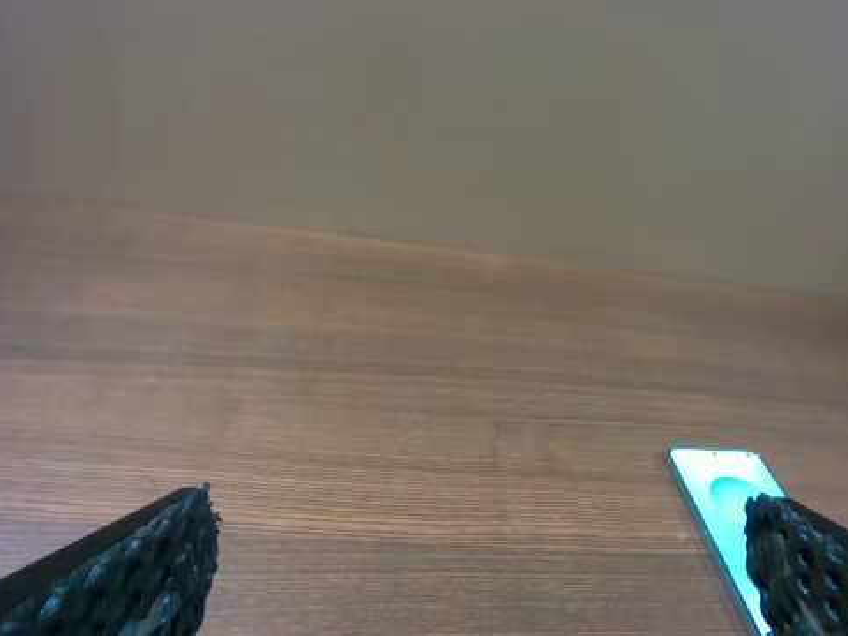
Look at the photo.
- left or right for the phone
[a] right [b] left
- a
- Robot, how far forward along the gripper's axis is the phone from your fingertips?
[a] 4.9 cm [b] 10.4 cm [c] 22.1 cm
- c
